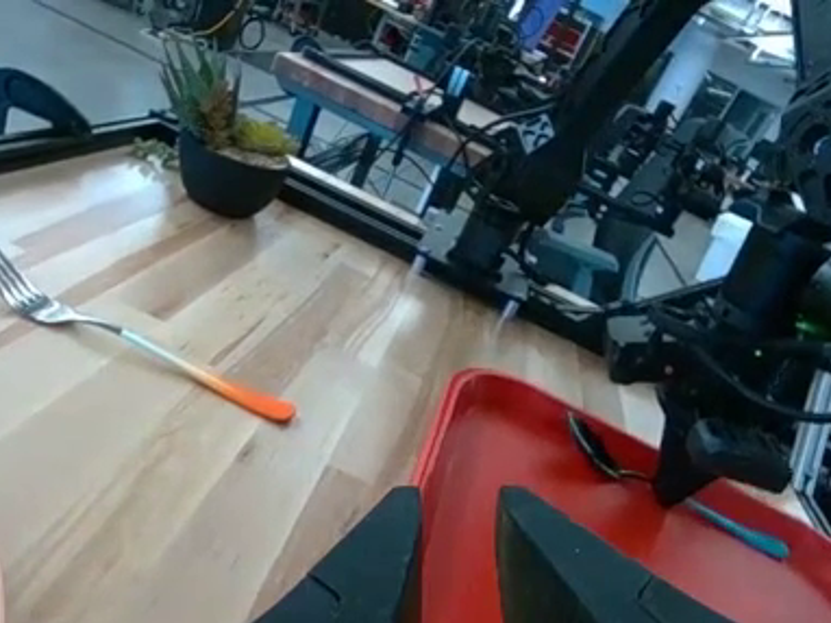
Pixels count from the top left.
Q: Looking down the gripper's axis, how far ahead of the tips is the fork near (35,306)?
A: 12.0 inches.
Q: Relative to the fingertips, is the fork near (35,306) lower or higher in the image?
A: Higher.
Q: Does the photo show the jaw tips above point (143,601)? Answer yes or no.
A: Yes.
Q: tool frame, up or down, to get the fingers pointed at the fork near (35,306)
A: Down.
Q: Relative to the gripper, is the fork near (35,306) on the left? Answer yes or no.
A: Yes.
